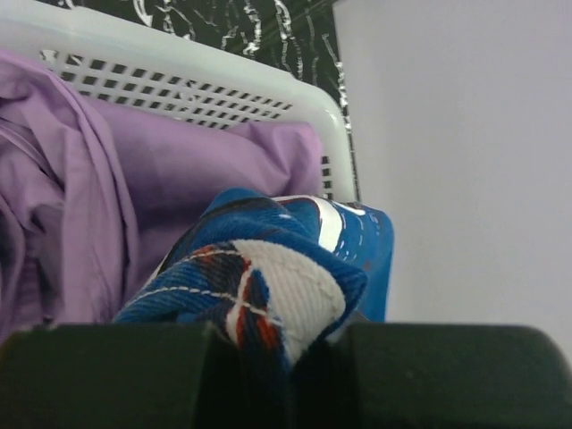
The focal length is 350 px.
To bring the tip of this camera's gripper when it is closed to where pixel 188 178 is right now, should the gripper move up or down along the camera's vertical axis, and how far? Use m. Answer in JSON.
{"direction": "up", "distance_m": 0.044}

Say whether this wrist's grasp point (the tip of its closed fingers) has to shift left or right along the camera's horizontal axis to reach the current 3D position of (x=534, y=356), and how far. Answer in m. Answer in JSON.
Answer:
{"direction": "right", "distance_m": 0.025}

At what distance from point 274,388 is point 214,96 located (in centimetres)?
20.5

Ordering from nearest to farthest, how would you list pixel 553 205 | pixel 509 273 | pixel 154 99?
pixel 154 99 < pixel 553 205 < pixel 509 273

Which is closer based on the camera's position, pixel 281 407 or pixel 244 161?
pixel 281 407

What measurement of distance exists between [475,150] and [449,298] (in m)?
0.189

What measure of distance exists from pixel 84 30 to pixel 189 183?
0.094 metres

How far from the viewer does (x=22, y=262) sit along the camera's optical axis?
14.4 centimetres

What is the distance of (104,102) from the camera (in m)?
0.197

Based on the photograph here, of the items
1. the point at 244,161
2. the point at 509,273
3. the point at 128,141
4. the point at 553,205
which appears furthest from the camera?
the point at 509,273

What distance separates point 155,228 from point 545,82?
15.87 inches

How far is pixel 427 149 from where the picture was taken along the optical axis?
44.6 cm

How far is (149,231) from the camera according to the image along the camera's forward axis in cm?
20.5

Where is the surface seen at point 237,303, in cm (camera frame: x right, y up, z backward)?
(-1.1, -1.8, -7.4)

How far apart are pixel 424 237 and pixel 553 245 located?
0.139 metres

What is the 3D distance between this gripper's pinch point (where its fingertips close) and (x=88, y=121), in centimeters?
10.4

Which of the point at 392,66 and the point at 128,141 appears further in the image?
the point at 392,66

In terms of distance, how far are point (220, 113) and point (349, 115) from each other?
0.989ft

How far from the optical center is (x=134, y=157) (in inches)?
7.53

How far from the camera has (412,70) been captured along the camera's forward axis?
446 mm

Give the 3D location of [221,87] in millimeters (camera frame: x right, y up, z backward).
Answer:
(-45, 86, -228)

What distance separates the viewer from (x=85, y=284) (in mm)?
152

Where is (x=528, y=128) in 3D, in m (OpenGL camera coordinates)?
(0.257, 0.097, -0.372)

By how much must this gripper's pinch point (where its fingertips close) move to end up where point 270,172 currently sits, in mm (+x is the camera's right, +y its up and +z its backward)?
(-13, 55, -117)

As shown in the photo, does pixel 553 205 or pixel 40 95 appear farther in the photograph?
pixel 553 205

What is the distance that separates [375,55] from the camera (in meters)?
0.476

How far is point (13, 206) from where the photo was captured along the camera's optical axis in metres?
0.141
